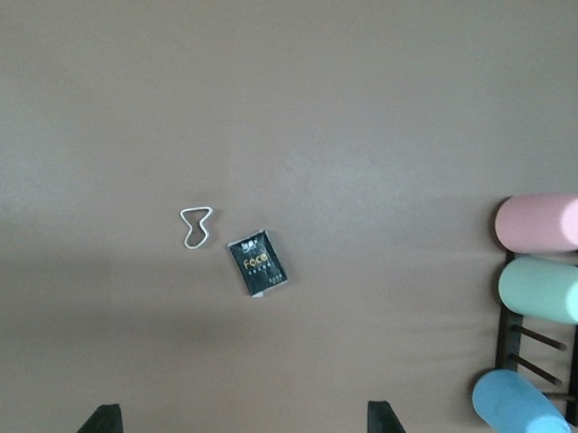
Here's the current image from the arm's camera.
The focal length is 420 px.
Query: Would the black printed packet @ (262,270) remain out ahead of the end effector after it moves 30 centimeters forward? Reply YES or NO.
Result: YES
